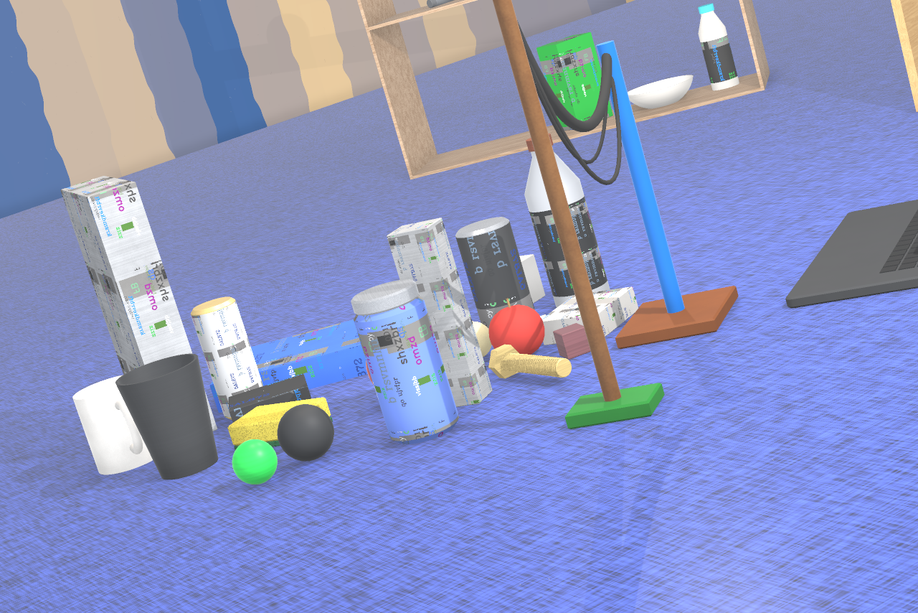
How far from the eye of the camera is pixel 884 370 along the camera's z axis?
148.8cm

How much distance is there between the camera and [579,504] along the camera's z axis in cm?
138.4

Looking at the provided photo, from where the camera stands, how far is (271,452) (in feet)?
5.525

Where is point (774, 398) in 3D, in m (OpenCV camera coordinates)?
(0.275, 0.080, 1.500)

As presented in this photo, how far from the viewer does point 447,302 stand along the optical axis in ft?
5.658

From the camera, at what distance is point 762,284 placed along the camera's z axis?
188.2cm

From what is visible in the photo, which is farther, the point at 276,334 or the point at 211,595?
the point at 276,334

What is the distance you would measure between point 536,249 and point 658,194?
24.4 centimetres

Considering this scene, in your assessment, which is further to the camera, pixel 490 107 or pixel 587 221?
pixel 490 107

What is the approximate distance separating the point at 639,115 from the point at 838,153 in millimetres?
940

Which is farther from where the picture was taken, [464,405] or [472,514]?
[464,405]

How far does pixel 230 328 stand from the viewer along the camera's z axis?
1.946 m

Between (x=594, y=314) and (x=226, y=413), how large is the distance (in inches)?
22.81

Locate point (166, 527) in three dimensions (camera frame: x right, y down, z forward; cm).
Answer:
(-27.9, 21.1, 164.3)

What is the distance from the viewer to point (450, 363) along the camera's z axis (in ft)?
5.726

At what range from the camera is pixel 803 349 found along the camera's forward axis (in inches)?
63.49

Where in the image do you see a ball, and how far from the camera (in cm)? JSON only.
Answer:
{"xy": [305, 432], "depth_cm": 169.2}

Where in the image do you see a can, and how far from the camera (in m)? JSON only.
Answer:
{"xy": [226, 349], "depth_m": 1.946}

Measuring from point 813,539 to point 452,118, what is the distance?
3.201 metres
